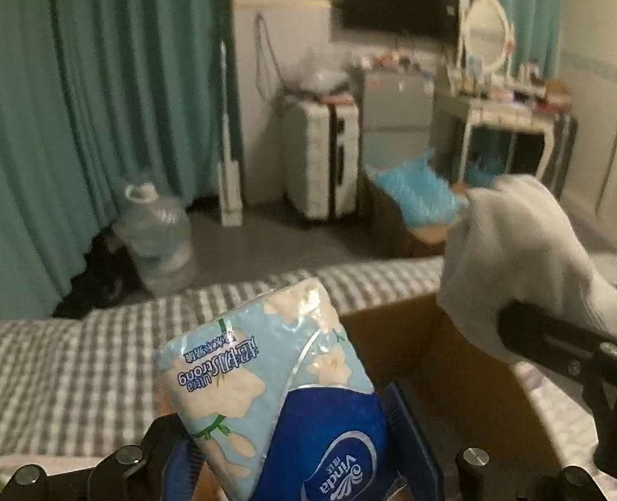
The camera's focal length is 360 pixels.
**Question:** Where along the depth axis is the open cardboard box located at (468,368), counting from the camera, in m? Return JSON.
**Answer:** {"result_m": 0.24}

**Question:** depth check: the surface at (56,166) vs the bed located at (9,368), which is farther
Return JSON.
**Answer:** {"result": "surface at (56,166)"}

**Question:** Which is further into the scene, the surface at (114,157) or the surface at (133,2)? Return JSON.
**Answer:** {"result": "surface at (114,157)"}

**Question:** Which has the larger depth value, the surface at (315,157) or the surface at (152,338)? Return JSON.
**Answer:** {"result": "surface at (315,157)"}

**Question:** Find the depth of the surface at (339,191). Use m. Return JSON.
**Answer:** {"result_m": 1.79}

